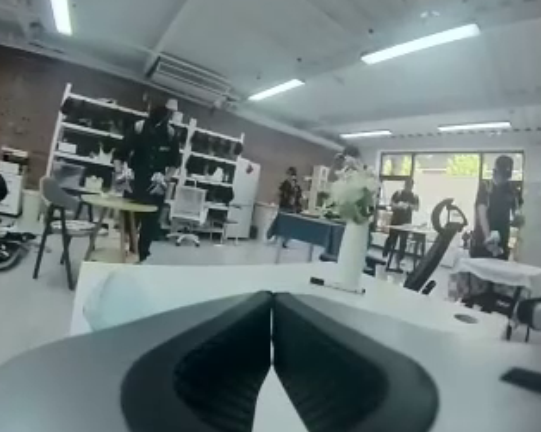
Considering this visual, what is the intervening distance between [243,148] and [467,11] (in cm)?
422.1

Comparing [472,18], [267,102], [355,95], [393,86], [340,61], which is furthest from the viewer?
[267,102]

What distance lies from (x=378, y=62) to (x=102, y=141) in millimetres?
4081

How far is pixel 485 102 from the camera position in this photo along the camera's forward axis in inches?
126.50

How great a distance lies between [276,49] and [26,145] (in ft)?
13.24

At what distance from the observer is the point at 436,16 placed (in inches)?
70.38

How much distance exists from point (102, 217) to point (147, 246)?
1.989ft

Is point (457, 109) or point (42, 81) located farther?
point (457, 109)

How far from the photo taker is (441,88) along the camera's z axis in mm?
3179

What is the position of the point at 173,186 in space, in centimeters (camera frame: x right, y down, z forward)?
(-156.0, -44.0, 399.8)

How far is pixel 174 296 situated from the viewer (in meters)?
0.49

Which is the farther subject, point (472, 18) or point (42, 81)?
point (42, 81)

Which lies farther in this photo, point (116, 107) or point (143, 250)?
point (116, 107)

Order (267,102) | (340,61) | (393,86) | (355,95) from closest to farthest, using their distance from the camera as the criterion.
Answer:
(340,61), (393,86), (355,95), (267,102)

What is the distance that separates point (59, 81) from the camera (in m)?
3.10

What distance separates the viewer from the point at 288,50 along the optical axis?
2992mm

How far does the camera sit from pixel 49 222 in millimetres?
1587

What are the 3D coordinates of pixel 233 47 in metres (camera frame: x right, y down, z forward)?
(-0.516, -2.299, 3.063)

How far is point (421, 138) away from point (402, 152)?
0.49 meters

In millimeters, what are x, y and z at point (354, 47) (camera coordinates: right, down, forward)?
(1041, -2027, 2661)

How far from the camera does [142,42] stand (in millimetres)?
3051

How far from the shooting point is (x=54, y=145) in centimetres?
286.8

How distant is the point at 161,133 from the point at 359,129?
13.836 ft
